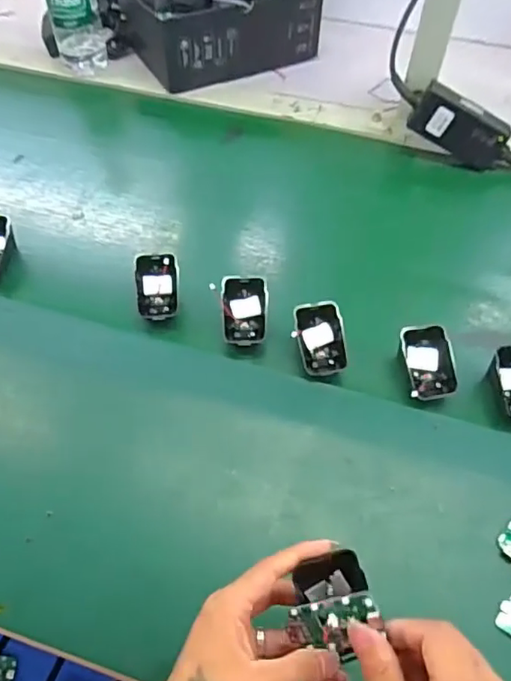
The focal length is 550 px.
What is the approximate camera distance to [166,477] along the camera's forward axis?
1.629 feet

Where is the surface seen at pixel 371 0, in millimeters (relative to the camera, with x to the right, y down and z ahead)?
(177, -516, 963)

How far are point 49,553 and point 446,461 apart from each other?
0.359 meters

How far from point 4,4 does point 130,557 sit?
1001mm

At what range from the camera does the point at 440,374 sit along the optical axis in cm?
52.6

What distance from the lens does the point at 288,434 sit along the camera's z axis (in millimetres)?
496

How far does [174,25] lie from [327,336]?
483 mm

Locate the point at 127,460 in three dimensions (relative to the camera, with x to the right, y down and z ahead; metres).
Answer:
(-0.122, 0.115, 0.506)

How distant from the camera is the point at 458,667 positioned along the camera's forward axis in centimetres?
25.7

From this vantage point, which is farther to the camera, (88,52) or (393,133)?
(88,52)

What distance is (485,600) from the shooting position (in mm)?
416

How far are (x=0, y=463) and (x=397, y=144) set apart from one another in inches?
24.91

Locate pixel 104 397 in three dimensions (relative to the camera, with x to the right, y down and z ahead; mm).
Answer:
(-150, 59, 539)

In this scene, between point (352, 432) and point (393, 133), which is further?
point (393, 133)

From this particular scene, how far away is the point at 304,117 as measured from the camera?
2.640ft

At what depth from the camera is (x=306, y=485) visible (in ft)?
1.546

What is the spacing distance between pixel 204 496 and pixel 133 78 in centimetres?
66.0

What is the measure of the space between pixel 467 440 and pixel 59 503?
37.3cm

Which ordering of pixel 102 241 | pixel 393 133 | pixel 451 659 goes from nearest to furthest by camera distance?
pixel 451 659
pixel 102 241
pixel 393 133

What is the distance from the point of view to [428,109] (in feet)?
2.366

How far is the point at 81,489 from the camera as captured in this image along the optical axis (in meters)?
0.487

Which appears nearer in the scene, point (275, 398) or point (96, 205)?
point (275, 398)

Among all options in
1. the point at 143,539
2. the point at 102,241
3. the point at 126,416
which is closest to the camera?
the point at 143,539
